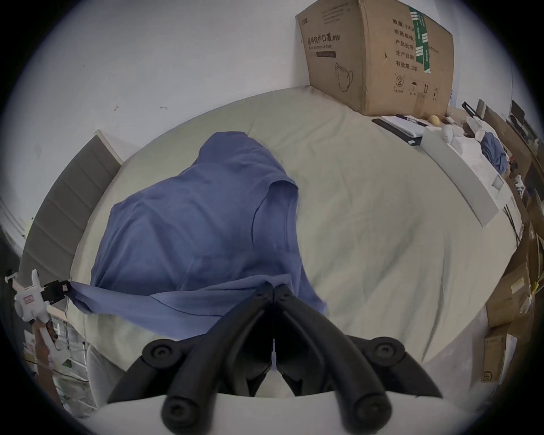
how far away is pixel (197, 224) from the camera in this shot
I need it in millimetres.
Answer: 270 millimetres
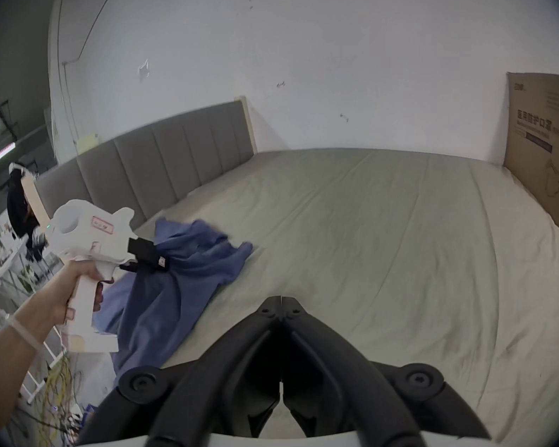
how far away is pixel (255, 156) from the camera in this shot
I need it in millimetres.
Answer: 1139 millimetres
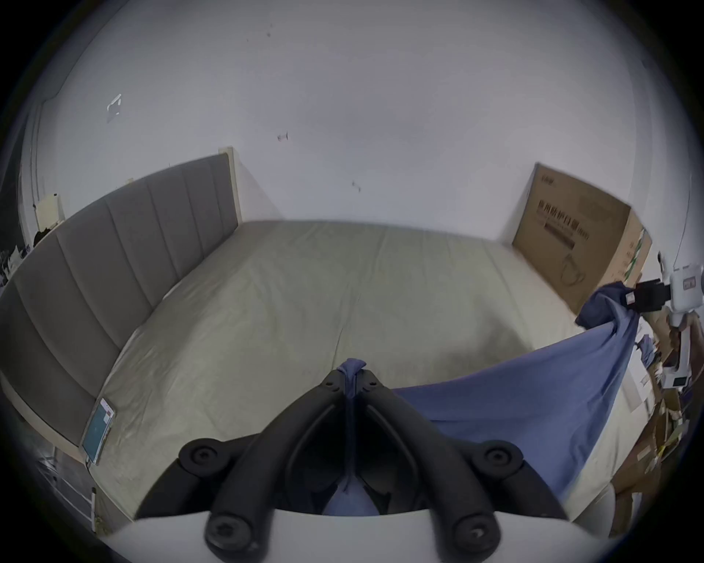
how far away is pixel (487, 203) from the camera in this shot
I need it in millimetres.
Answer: 855 millimetres
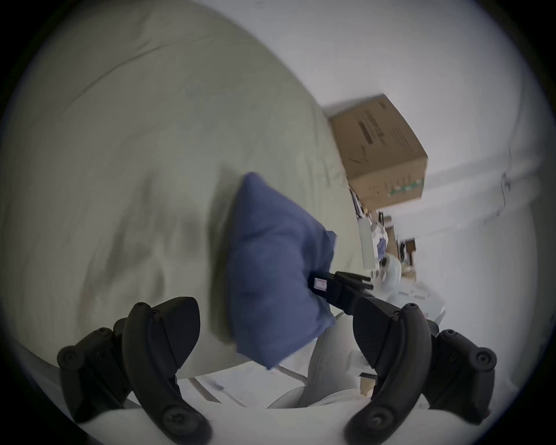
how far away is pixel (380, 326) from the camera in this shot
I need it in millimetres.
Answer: 63 millimetres
